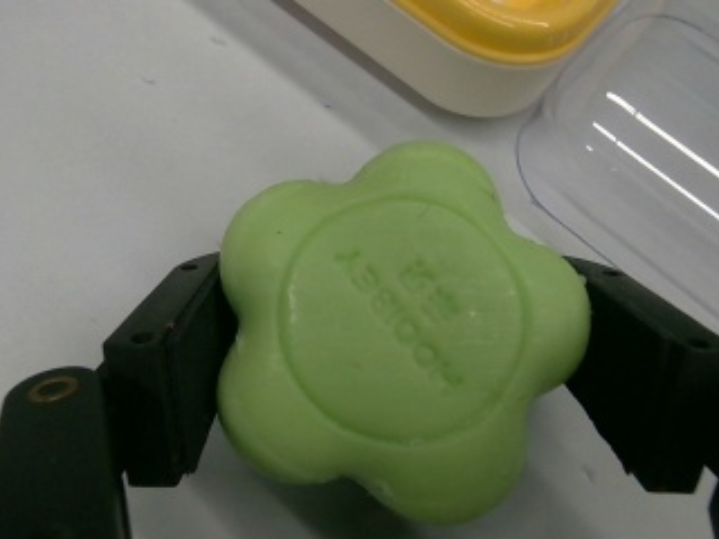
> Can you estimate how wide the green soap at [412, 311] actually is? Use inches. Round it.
2 in
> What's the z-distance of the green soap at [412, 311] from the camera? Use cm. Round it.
7 cm
